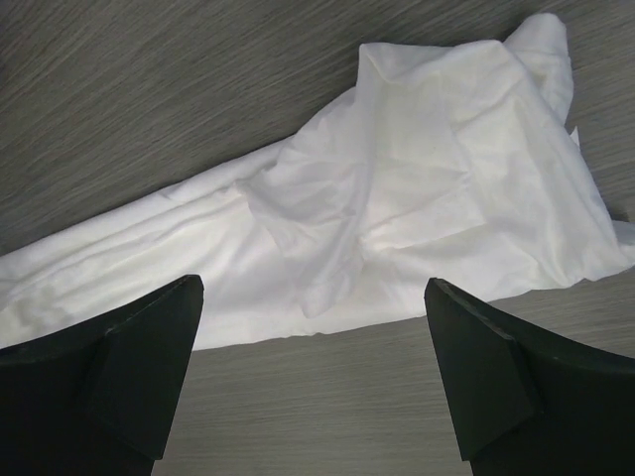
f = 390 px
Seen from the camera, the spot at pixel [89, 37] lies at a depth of 28.3cm.
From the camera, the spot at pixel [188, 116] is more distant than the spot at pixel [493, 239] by 5.8cm.
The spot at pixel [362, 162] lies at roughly 23.3cm from the camera.
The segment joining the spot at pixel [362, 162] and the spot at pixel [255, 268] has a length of 13.2cm.
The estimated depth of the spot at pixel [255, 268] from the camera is 31.4cm.
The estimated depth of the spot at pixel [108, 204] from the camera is 34.4cm.
